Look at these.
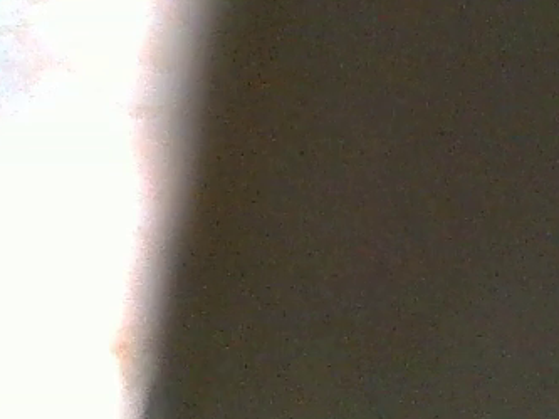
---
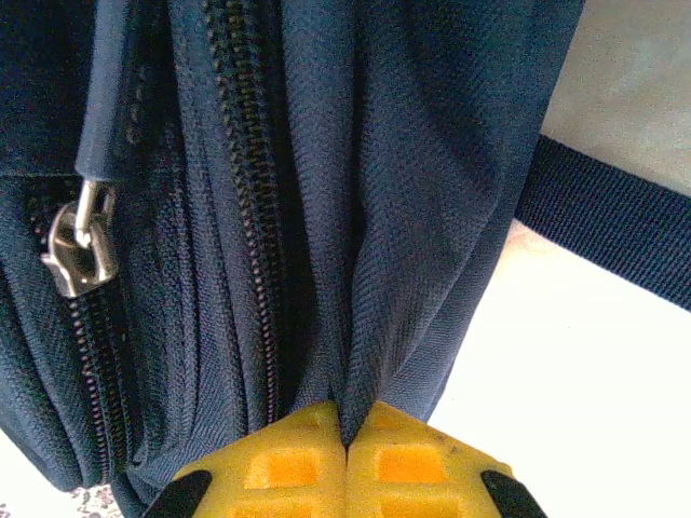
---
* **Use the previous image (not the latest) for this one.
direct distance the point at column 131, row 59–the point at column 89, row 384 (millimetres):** 155
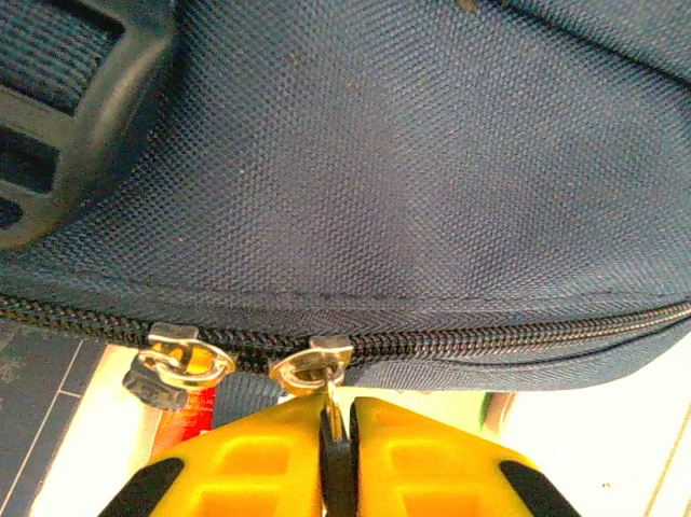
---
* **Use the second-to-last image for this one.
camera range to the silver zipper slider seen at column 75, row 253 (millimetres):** 86
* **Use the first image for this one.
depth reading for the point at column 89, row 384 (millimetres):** 295
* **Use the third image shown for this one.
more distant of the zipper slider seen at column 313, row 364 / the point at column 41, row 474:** point at column 41, row 474
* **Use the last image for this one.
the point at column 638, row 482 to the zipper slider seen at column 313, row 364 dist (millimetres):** 297
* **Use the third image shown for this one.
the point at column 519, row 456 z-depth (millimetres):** 66
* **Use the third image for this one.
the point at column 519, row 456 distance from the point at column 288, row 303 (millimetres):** 45
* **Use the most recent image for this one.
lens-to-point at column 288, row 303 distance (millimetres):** 77
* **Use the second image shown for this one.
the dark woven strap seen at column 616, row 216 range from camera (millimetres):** 103
